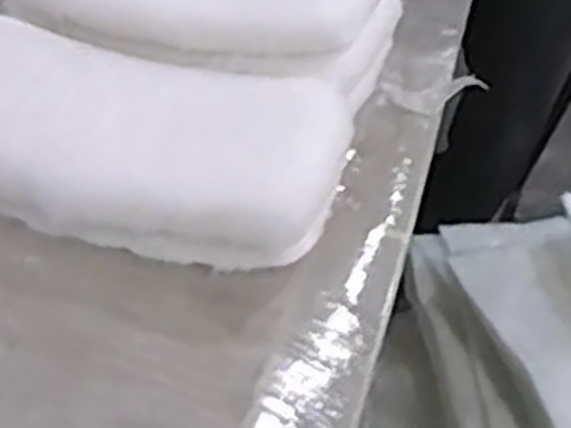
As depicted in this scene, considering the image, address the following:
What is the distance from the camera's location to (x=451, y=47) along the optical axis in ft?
4.36

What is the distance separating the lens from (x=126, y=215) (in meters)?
0.94

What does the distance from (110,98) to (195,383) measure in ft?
1.04

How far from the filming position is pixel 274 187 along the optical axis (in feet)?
3.08

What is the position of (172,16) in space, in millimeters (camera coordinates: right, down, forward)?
(-123, -218, 1031)

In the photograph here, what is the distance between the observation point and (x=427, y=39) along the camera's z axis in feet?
4.39

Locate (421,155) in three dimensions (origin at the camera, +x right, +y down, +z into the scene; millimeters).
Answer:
(162, -72, 1190)

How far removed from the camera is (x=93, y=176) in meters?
0.95

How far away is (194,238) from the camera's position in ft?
3.11

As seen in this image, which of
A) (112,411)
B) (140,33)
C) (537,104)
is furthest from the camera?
(537,104)

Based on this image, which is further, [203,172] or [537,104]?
[537,104]

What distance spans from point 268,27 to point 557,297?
0.59 m

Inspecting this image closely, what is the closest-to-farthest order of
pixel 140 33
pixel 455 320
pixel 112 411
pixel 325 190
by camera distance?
pixel 112 411 < pixel 325 190 < pixel 140 33 < pixel 455 320

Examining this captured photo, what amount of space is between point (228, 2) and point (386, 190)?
0.941ft

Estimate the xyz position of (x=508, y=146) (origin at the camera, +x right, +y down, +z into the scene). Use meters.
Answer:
(0.380, -0.120, 1.731)

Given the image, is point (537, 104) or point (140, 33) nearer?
point (140, 33)

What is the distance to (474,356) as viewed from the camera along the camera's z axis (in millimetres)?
1473

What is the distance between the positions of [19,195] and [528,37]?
1.03m

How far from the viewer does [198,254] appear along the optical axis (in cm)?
96.0

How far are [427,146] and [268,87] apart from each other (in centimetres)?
26.5

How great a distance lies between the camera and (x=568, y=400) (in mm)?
1320

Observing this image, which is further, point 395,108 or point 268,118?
point 395,108

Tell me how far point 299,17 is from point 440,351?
651 mm
